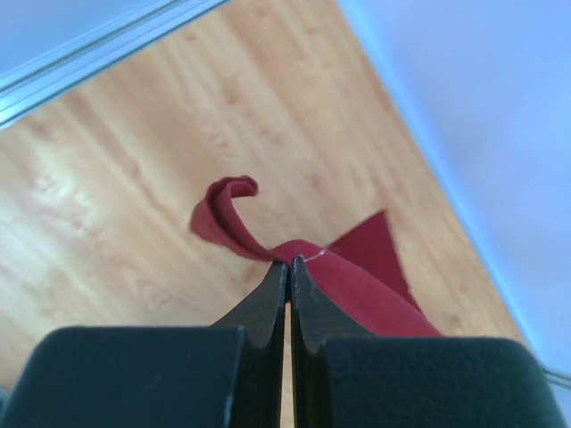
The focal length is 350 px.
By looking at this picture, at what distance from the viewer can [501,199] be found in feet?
2.233

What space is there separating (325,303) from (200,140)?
42.7 centimetres

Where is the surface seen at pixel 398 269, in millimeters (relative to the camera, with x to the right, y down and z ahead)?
(202, 101, 658)

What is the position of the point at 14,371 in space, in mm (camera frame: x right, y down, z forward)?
(-297, 166, 370)

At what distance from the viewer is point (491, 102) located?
56.8 cm

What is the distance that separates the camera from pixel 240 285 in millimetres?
501

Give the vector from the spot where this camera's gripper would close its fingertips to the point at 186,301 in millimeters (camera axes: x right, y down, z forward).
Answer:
(-138, 93, 314)

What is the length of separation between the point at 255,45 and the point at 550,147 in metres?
0.494

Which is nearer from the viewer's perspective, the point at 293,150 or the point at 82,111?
the point at 82,111

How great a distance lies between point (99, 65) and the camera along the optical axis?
0.422 metres

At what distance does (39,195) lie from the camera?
38.5 cm

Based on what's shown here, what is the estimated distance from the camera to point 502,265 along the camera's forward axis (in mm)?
799

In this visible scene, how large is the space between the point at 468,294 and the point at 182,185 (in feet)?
2.138

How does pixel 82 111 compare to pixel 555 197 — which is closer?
pixel 82 111

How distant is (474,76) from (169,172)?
498 millimetres

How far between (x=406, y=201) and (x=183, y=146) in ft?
1.401

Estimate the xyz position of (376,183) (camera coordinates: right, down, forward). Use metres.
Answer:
(0.154, -0.061, 0.635)

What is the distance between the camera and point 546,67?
0.484 metres

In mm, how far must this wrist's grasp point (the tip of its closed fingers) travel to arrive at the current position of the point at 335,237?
444

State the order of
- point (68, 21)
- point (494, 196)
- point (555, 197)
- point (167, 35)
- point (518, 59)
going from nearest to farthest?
1. point (68, 21)
2. point (167, 35)
3. point (518, 59)
4. point (555, 197)
5. point (494, 196)

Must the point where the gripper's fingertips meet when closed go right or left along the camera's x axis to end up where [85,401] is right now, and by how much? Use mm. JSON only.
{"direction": "left", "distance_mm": 16}

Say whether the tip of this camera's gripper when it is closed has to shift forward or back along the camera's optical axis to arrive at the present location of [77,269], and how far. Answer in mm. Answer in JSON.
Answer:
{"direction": "forward", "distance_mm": 252}

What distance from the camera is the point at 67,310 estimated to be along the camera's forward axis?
1.297 ft

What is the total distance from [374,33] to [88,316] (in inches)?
24.87

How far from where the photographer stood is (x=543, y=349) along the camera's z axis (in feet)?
2.976

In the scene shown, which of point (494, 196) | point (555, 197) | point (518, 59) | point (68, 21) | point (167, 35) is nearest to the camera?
point (68, 21)
